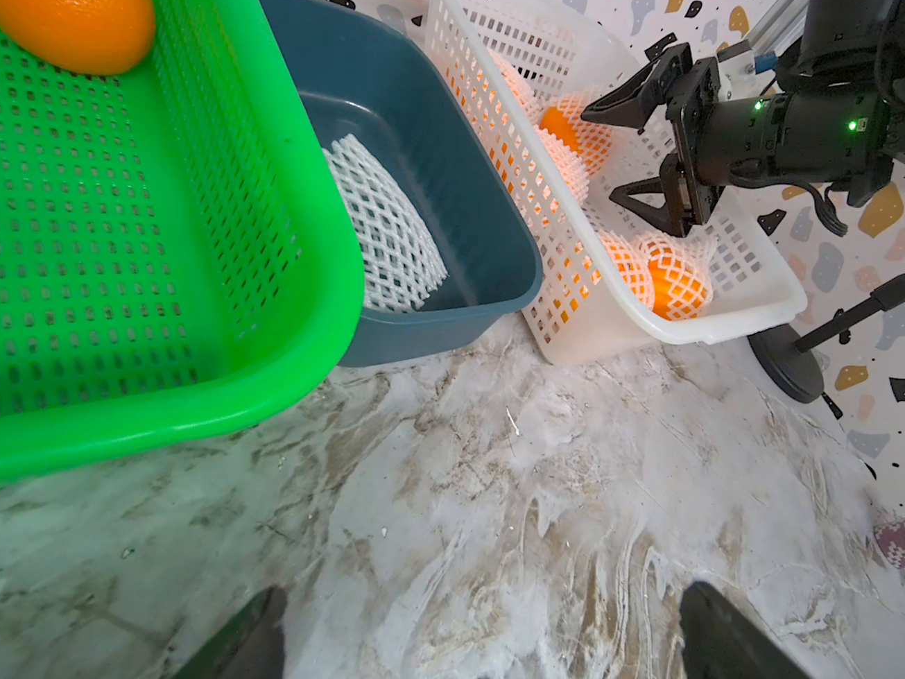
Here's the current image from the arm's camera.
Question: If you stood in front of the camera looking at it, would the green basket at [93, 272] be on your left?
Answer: no

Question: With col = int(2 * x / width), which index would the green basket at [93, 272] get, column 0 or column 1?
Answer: column 0

